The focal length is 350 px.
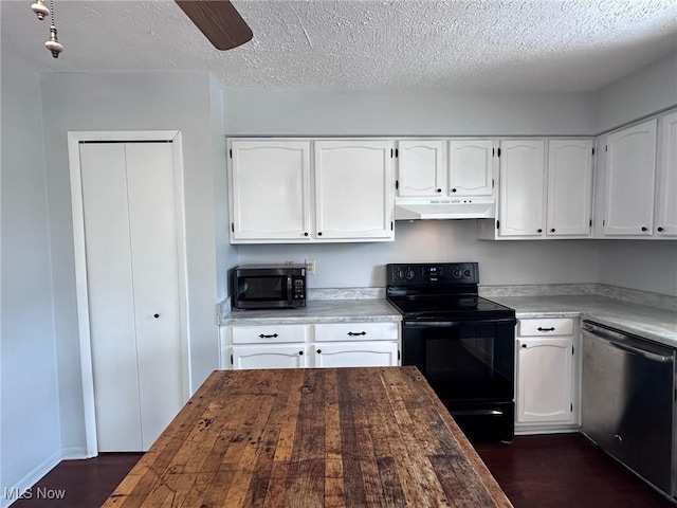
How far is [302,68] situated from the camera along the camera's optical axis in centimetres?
220

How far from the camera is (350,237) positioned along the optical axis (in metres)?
2.62

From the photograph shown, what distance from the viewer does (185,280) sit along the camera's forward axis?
7.54 feet

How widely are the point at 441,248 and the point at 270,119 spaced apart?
1.73 metres

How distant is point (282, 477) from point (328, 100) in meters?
2.40

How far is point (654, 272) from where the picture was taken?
2.52 meters

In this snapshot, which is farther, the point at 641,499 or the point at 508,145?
the point at 508,145

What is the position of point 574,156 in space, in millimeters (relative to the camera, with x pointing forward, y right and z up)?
(2672, 1826, 756)

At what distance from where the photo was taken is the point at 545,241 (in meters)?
2.98

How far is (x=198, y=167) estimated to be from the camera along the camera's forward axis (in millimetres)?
2295

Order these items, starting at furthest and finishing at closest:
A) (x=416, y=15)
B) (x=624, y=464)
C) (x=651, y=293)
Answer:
(x=651, y=293) > (x=624, y=464) > (x=416, y=15)

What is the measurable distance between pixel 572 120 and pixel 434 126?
1.08 m

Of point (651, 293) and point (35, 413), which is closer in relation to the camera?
point (35, 413)

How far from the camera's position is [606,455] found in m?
2.29

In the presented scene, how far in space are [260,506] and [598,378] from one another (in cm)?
242

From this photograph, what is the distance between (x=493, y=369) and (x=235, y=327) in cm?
181

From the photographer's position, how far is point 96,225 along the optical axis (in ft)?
7.46

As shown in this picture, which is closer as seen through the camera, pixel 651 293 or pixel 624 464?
pixel 624 464

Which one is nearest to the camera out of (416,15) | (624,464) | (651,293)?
(416,15)

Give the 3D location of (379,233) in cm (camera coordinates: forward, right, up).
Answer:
(264, 31, 16)

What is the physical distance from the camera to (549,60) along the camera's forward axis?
2156mm

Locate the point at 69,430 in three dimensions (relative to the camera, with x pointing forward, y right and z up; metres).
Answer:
(2.33, -1.81, -1.19)

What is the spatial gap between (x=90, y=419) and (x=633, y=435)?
134 inches
